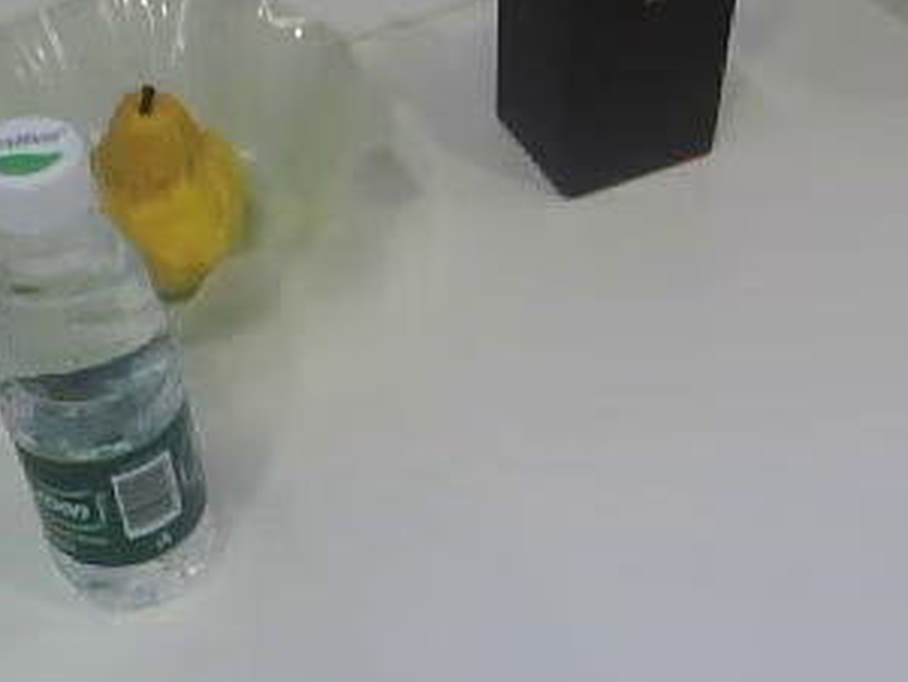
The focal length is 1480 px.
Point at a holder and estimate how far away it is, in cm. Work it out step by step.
Pixel: (613, 49)
Opposite edges: (499, 27), (728, 27)
Apparent size = 728 - 499 = 229 px
Real size ≈ 9.6 cm
Distance = focal length · real size / apparent size = 1480 · 9.6 / 229 = 62.0 cm
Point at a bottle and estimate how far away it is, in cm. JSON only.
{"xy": [92, 393], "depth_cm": 44.4}
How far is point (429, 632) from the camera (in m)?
0.510
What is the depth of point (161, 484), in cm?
48.3
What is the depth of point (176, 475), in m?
0.487
